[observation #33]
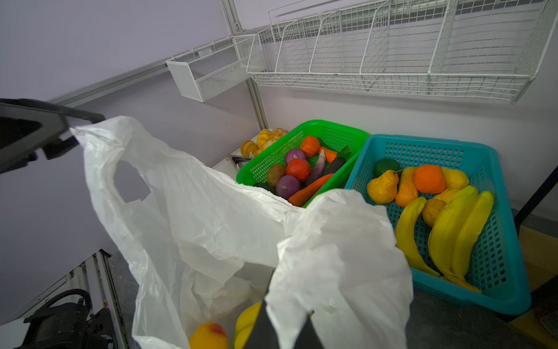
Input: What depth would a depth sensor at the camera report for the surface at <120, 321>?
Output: Depth: 44.7 cm.
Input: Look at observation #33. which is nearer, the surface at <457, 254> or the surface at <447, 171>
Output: The surface at <457, 254> is the nearer one.
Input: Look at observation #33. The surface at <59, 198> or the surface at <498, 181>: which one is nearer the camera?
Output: the surface at <498, 181>
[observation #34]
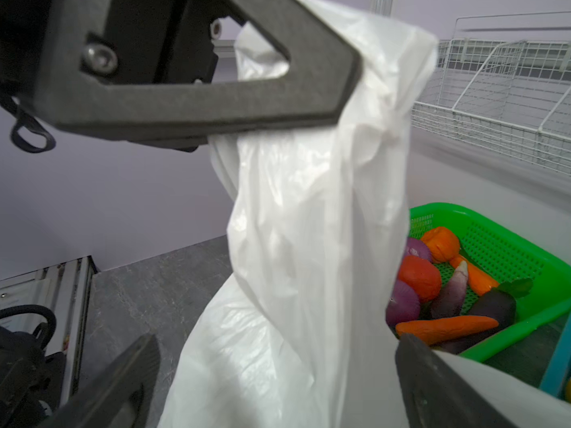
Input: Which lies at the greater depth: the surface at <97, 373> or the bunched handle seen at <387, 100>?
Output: The surface at <97, 373> is further away.
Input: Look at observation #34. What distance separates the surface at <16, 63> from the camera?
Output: It's roughly 7.3 cm from the lens.
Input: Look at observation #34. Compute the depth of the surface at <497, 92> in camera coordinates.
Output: It's roughly 48.3 cm from the lens.
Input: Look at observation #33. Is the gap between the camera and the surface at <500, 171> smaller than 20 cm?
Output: no
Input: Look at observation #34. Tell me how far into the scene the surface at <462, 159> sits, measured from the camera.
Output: About 58.0 cm from the camera.
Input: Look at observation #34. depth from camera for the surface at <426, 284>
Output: I'd estimate 46.5 cm.
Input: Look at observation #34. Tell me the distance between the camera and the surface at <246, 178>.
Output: I'd estimate 7.4 cm.
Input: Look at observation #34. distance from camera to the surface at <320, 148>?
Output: That's 6.6 cm.
